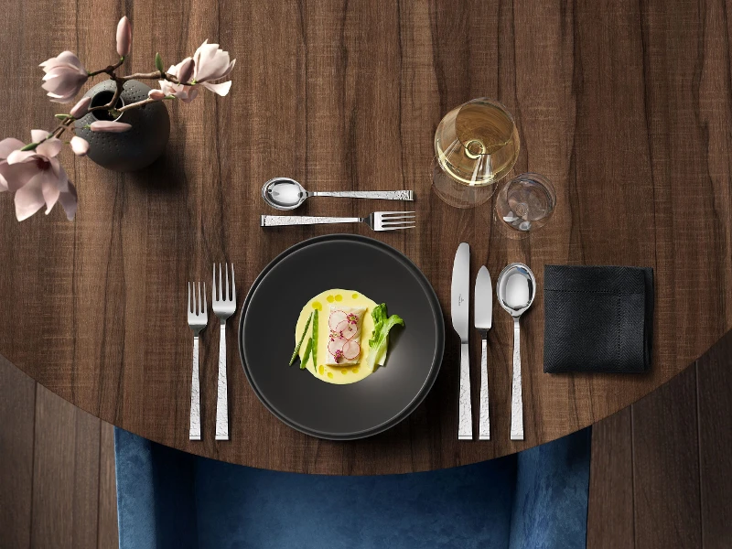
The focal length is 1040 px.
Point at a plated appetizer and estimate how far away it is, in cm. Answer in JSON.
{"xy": [342, 336], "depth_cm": 122.3}
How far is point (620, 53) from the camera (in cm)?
128.0
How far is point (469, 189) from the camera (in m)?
1.259
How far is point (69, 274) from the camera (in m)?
1.250
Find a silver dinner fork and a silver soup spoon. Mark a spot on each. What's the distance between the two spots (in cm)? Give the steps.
Silver dinner fork: pixel (222, 313), depth ≈ 123.7 cm
Silver soup spoon: pixel (516, 306), depth ≈ 124.0 cm
Gap across the image ≈ 35.1 cm
Depth gap = 124.0 − 123.7 = 0.3 cm
Straight-line distance = √(gap across the image² + depth gap²) = √(35.1² + 0.3²) = 35.1 cm
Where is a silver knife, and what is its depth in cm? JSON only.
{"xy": [461, 330], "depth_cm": 123.0}
